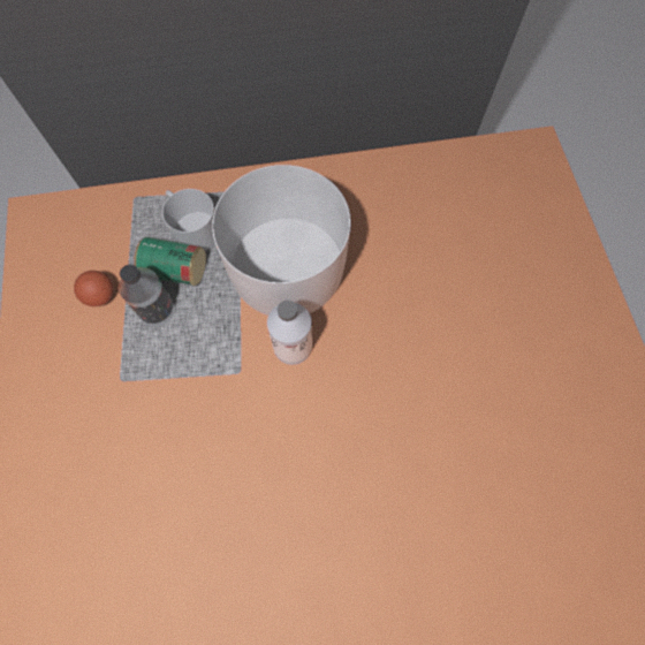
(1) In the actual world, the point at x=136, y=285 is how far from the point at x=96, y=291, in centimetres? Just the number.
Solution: 12.9
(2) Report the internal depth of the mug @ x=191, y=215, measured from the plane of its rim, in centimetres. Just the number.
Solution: 7.3
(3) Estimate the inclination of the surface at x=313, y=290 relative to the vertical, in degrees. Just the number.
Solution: 1
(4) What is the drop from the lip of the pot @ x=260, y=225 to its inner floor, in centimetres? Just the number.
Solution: 15.5
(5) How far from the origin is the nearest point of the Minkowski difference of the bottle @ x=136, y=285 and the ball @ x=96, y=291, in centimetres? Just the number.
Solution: 4.6
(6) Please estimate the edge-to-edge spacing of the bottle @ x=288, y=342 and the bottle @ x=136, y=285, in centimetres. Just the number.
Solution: 19.5
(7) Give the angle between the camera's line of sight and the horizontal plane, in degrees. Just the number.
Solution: 68
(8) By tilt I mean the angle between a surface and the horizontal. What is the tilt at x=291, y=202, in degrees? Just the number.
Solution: 87
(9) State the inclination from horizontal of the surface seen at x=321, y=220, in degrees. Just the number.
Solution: 85
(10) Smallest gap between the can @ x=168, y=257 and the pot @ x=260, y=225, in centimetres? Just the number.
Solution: 4.3
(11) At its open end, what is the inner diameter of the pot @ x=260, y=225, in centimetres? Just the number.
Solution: 22.2
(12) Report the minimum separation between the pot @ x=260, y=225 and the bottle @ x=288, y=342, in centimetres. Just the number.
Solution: 1.5
